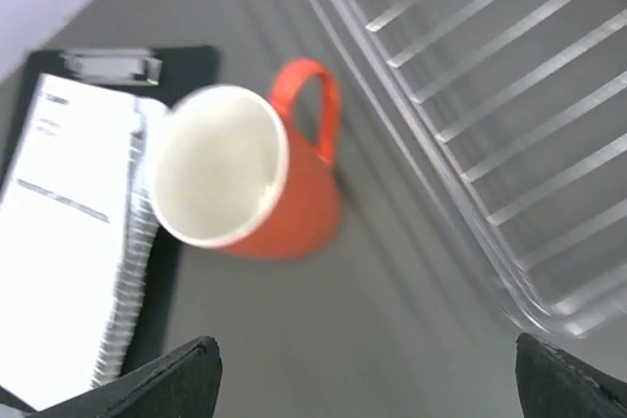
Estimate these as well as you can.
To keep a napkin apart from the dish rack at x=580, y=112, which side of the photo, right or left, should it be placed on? left
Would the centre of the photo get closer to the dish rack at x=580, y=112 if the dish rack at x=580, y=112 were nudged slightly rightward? no
